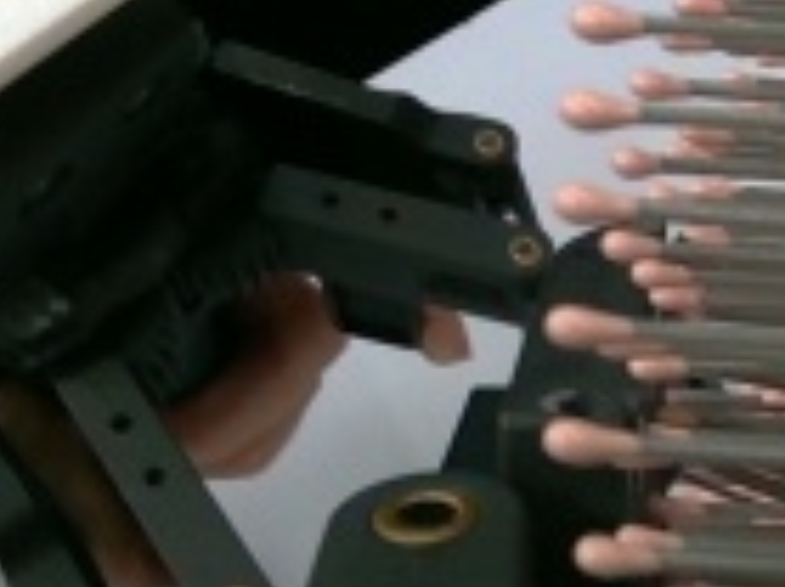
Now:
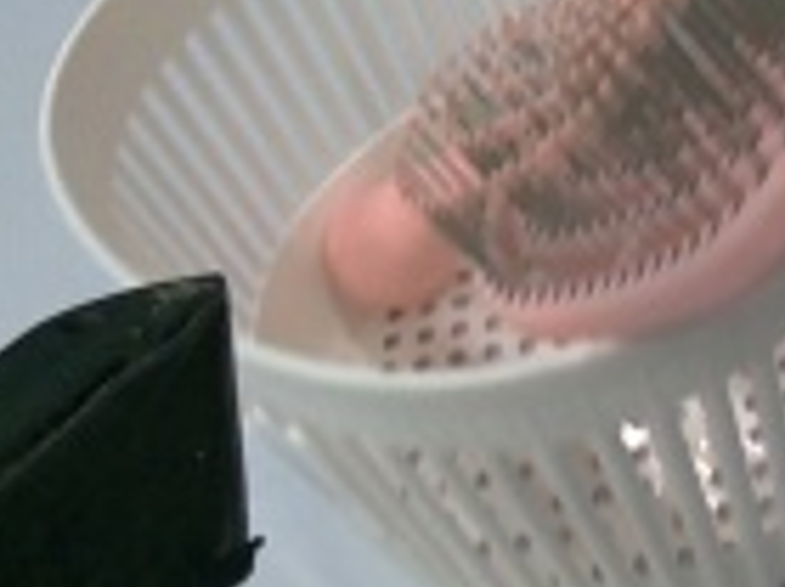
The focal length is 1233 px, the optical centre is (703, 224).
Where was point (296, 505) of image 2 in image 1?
out of view
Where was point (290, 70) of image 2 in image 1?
out of view
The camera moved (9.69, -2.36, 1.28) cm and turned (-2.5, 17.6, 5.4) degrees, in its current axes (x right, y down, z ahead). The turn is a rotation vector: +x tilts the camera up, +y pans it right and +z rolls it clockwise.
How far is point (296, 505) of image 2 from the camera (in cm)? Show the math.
Same point in image 1: out of view, so can't triangulate
Depth by eye ≈ 26.8 cm
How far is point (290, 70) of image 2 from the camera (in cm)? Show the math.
Same point in image 1: out of view, so can't triangulate
Depth by eye ≈ 26.9 cm
